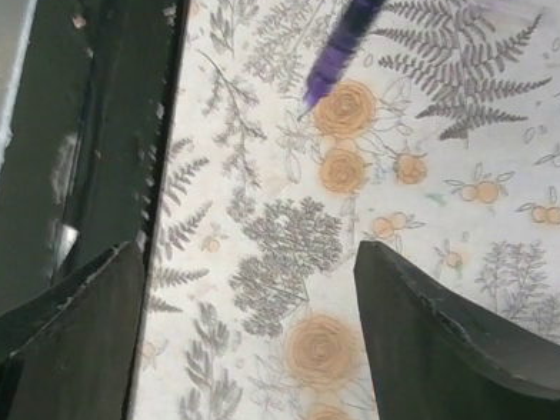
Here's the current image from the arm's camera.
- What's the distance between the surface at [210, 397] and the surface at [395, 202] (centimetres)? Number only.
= 15.3
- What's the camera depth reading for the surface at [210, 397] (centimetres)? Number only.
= 35.2
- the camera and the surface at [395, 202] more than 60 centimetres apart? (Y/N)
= N
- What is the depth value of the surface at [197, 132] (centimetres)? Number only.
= 40.3
